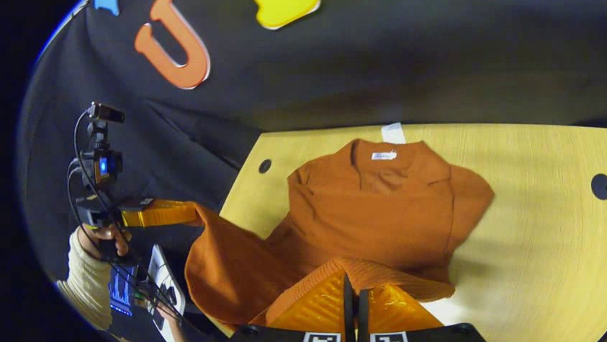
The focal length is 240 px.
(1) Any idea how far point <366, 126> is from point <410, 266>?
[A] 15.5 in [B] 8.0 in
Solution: [A]
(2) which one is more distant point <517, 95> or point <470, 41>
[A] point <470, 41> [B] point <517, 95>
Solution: [B]
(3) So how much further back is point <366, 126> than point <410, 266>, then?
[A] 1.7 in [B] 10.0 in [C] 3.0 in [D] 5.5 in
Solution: [B]
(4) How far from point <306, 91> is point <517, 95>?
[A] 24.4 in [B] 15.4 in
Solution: [B]
